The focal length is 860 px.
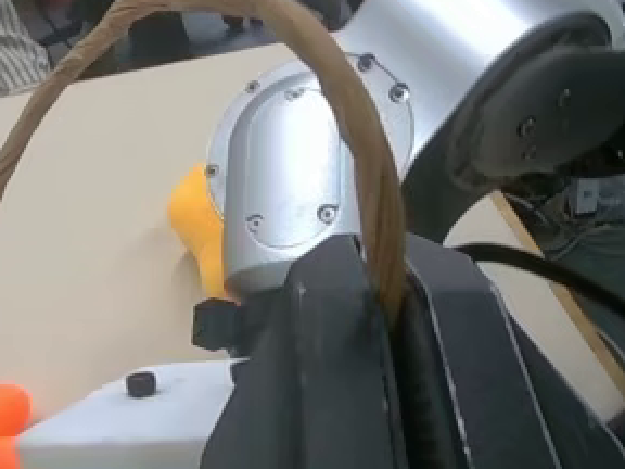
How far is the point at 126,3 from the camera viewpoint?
0.12 meters

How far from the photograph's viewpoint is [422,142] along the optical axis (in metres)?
0.21

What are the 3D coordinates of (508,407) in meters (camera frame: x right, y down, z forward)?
(0.015, 0.013, 0.067)

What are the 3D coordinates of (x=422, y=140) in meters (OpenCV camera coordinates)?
(0.027, -0.023, 0.210)

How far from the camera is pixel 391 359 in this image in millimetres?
77

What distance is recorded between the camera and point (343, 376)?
6.9cm

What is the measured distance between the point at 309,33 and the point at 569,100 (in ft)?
0.55

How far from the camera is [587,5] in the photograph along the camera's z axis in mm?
230

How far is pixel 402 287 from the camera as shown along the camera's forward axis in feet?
0.26

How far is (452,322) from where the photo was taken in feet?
0.24

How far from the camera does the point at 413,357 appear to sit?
7.4 cm

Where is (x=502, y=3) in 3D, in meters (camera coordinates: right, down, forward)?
(0.047, -0.058, 0.213)

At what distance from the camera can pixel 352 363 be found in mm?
70
